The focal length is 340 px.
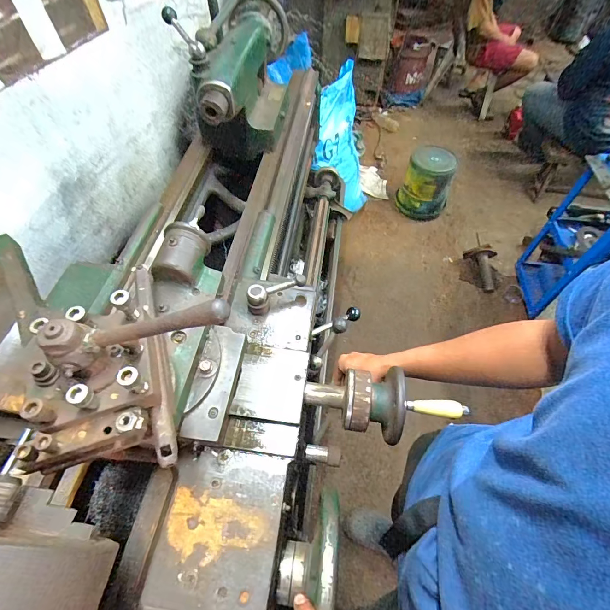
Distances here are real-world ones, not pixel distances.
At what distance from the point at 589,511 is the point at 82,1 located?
6.153 ft

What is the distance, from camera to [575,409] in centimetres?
22.9

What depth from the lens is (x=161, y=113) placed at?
5.756 feet

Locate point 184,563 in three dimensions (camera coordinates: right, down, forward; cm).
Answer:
(-14.2, 30.4, 40.0)

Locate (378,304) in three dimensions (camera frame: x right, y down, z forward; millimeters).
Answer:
(357, -3, 1666)

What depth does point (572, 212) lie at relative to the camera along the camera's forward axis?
150.8 cm

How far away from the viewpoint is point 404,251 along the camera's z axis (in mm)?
1923

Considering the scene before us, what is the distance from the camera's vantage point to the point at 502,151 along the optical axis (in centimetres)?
232.5

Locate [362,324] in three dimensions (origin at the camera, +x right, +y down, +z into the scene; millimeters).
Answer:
(274, 91, 1626)

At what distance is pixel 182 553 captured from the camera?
40.5cm

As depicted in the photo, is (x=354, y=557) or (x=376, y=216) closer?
(x=354, y=557)

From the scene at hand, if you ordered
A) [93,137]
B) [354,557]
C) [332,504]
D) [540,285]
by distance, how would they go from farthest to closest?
[540,285], [93,137], [354,557], [332,504]

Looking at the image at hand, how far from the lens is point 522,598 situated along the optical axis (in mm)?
239

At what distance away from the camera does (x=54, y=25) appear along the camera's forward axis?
1.186 metres

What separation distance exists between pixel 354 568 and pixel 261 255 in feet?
3.512

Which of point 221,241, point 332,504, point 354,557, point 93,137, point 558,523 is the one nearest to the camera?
point 558,523

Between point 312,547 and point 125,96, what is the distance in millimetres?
1829

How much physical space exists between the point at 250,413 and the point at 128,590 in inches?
9.69

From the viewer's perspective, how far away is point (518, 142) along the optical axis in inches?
91.88

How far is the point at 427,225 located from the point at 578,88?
93.5 cm

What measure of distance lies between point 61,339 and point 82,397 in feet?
0.187

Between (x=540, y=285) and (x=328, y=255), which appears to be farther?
(x=540, y=285)

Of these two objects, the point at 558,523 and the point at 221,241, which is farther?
the point at 221,241
